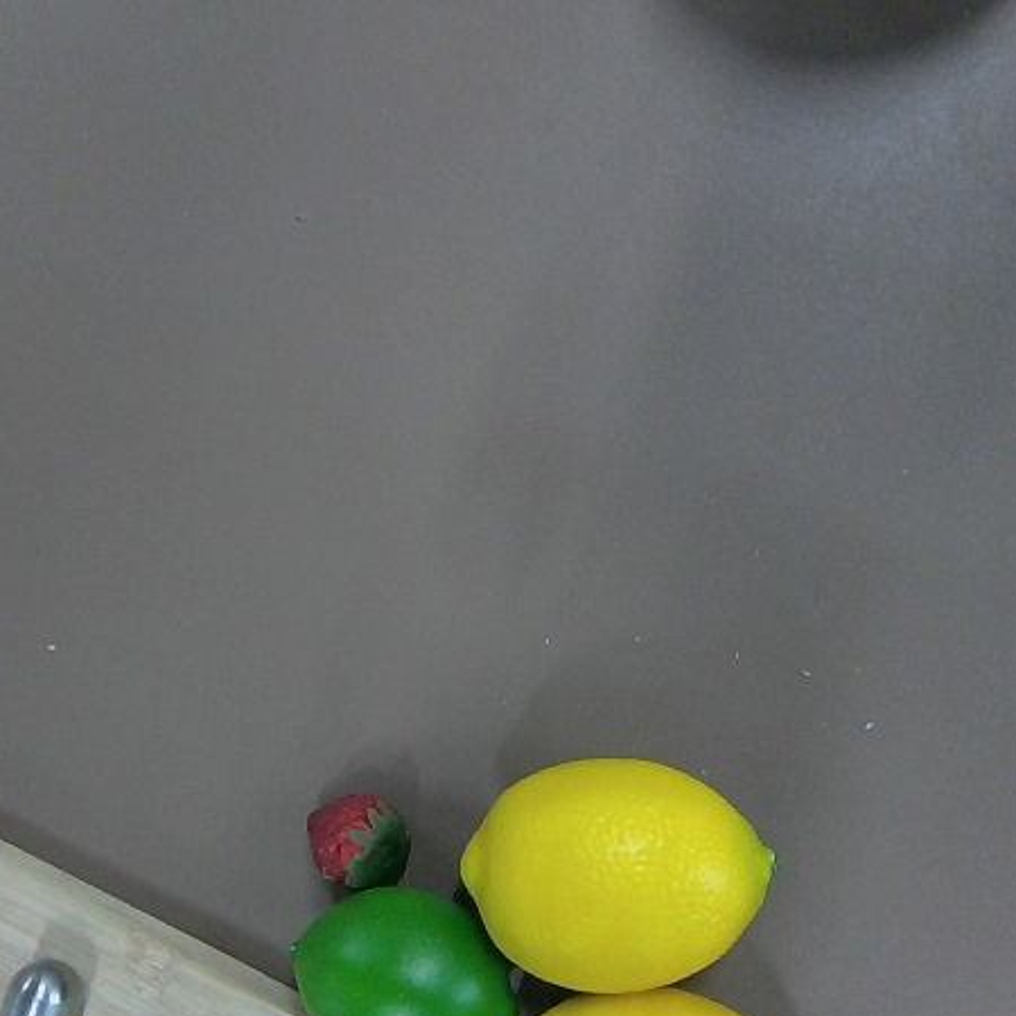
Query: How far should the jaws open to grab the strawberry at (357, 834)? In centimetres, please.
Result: 3.3 centimetres
